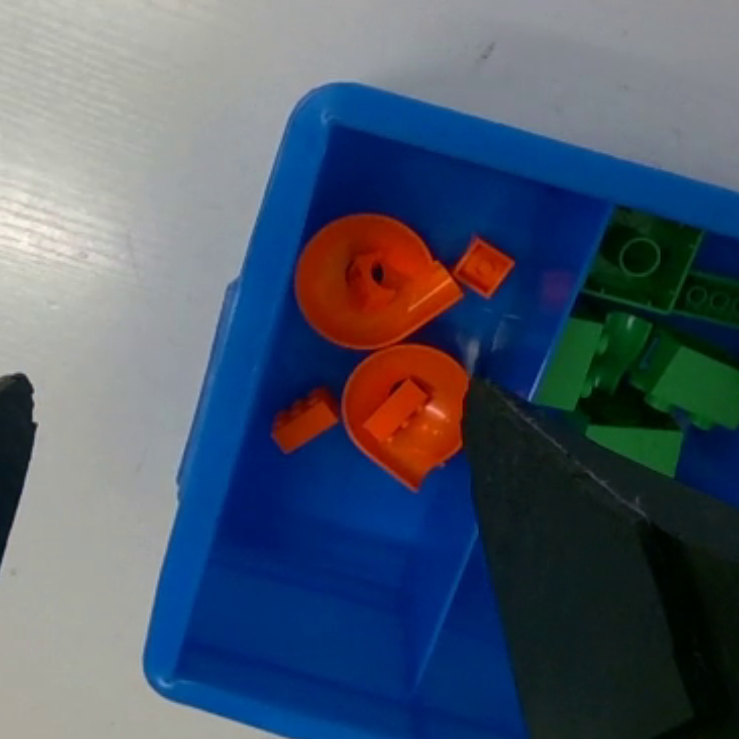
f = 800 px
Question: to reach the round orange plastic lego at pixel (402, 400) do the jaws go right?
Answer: yep

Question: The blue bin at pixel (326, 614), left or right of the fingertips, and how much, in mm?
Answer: 25 mm right

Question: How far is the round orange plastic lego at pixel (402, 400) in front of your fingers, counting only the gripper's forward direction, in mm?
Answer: roughly 71 mm

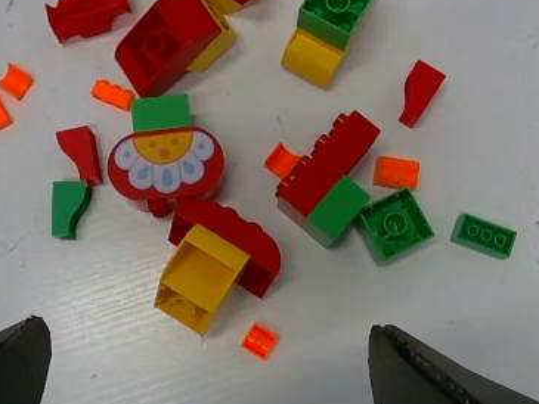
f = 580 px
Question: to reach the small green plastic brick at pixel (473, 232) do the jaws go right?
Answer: yep

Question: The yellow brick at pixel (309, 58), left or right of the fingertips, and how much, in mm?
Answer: 49 mm right

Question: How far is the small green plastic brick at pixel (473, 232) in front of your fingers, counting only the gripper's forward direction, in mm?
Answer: roughly 144 mm

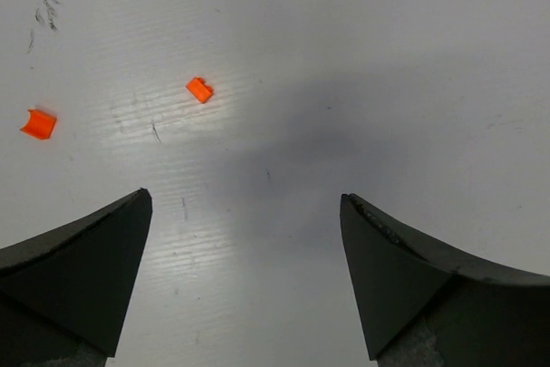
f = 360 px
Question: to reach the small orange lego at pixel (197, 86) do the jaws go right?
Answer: nope

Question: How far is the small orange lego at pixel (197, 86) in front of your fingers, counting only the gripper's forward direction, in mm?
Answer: roughly 106 mm

